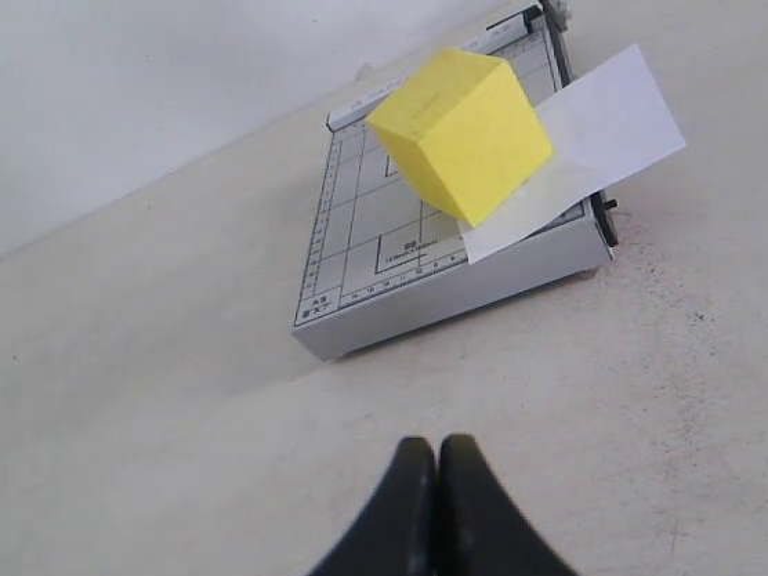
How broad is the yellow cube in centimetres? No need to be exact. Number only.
8
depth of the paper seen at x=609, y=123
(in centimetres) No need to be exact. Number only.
35
